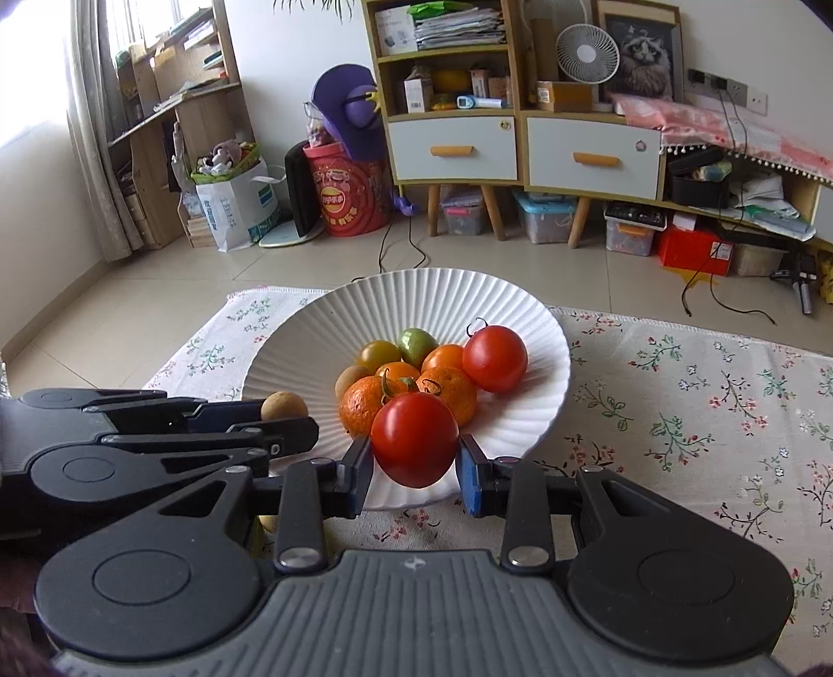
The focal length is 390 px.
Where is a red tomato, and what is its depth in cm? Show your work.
Location: (415, 439)
Edge pixels: (383, 406), (447, 471)
Apparent span = √((447 - 383)² + (471 - 406)²) = 91 px
Physical span ≈ 3.0 cm
Distance = focal length × physical span / apparent span = 390 × 3.0 / 91 = 12.9 cm
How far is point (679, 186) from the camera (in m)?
0.740
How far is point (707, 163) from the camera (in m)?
0.661
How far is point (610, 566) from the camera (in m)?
0.049
